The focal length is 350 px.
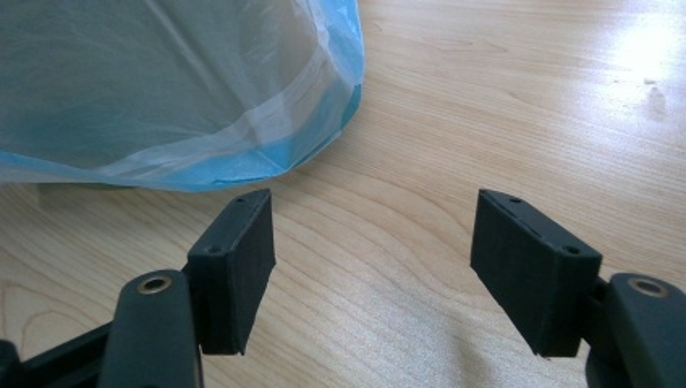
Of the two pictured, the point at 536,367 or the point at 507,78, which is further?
the point at 507,78

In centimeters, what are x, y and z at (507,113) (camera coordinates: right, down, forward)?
(9.3, -4.5, 19.5)

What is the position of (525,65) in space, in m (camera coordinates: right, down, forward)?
(0.119, -0.084, 0.225)

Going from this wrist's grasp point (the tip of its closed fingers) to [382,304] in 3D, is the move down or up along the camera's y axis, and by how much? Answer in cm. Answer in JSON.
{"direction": "down", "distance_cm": 3.3}

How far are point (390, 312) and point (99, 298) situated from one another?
12.3 cm

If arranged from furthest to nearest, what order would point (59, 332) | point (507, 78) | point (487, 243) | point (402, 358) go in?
point (507, 78) > point (59, 332) > point (402, 358) > point (487, 243)

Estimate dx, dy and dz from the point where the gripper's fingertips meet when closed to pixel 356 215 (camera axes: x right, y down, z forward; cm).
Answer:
(-0.2, 0.1, 4.9)

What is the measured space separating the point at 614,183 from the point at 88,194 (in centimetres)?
26.6

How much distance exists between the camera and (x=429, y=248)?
5.72 inches

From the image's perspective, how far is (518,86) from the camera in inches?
8.32

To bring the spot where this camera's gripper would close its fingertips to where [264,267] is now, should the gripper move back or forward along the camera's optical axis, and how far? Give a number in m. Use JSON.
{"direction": "back", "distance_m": 0.019}

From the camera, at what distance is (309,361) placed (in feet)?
0.40

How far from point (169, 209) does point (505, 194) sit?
6.22 inches

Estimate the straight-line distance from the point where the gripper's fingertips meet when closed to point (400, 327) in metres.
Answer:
0.04

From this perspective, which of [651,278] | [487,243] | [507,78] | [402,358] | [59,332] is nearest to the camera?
[651,278]

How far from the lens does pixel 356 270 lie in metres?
0.14

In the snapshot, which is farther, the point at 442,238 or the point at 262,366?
the point at 442,238

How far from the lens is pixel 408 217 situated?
15.7 centimetres

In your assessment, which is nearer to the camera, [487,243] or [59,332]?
[487,243]

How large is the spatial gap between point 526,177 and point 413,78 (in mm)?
104

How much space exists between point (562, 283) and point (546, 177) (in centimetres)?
11.2

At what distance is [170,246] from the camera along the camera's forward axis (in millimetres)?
163

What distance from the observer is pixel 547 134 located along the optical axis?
0.18 meters

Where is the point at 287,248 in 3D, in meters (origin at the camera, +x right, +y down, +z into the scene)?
(-0.024, 0.023, 0.154)

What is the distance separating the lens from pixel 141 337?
0.174 ft

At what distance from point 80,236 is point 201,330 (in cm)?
14.6

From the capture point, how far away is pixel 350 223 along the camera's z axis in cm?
15.9
